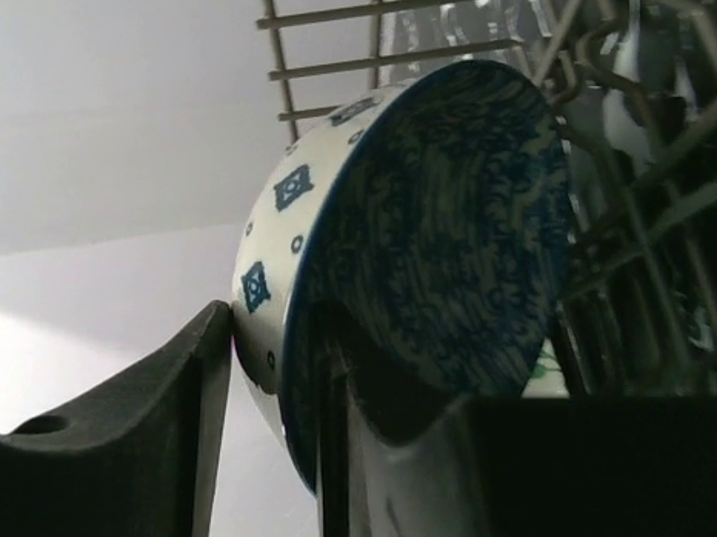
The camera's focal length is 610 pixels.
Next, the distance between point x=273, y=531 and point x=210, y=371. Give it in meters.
0.961 m
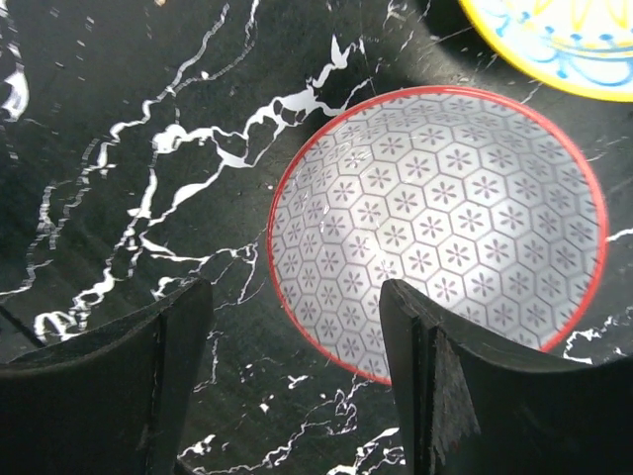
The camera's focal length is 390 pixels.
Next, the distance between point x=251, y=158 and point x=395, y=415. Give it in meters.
0.177 m
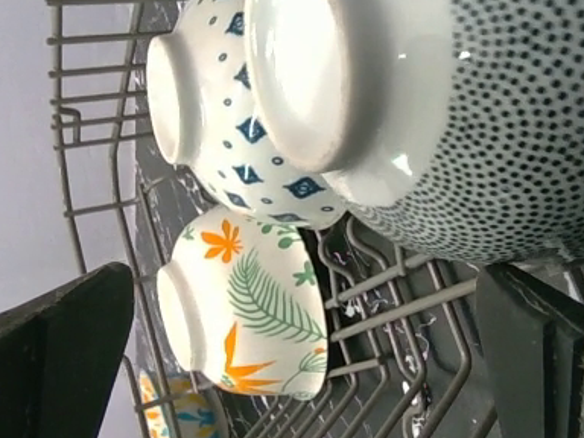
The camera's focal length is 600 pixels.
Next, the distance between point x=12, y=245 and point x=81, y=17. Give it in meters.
0.322 m
